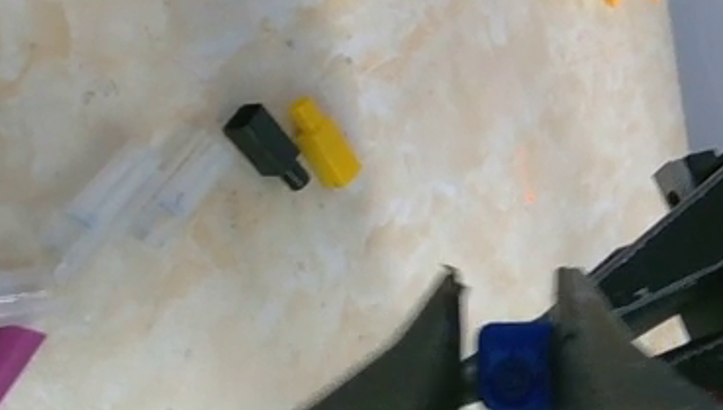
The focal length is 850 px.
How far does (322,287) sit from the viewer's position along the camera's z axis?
32.8 cm

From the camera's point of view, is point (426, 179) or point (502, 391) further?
point (426, 179)

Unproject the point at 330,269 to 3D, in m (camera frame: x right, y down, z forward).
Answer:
(-0.011, 0.024, 0.330)

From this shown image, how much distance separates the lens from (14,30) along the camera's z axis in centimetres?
24.9

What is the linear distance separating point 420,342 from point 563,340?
1.9 cm

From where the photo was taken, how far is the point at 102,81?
0.266 metres

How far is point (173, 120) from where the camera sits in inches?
11.18

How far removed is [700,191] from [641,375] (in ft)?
0.244

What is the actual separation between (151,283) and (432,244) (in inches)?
5.32

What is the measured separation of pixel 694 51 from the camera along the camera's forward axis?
23.46 inches

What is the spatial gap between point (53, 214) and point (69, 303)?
0.026 m

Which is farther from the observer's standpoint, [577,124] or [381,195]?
[577,124]

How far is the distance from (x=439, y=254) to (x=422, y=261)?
0.037ft

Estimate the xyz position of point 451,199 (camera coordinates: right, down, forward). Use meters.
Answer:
(0.042, -0.003, 0.383)

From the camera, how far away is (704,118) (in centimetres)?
60.5

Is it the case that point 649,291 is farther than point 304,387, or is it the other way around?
point 304,387

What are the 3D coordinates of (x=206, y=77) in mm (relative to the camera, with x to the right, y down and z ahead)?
(-50, -42, 292)

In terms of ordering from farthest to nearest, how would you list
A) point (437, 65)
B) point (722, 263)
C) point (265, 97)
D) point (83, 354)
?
point (437, 65) → point (265, 97) → point (83, 354) → point (722, 263)

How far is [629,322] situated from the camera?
16.3 centimetres

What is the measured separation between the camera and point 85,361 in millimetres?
263

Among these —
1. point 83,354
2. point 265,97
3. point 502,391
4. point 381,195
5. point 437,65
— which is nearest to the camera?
point 502,391

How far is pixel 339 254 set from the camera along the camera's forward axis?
13.18 inches

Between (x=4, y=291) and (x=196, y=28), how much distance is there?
0.100 m
